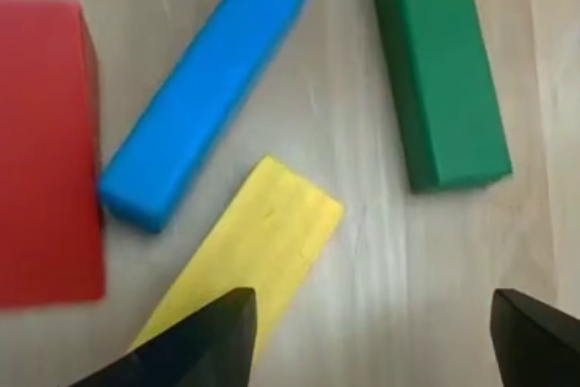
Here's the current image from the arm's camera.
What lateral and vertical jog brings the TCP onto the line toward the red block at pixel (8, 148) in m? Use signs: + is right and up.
(-0.074, 0.033)

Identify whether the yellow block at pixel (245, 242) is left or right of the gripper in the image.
left

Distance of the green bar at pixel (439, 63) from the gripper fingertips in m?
0.068

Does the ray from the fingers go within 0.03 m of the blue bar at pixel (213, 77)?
Nope

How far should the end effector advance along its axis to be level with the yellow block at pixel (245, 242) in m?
0.008

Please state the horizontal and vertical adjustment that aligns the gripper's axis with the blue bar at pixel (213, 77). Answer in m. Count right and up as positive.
(-0.035, 0.046)

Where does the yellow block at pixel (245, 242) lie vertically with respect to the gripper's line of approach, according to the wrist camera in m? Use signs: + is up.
0.011

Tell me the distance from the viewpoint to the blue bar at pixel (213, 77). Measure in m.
0.108

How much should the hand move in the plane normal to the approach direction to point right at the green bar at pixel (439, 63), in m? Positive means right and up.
(0.019, 0.047)

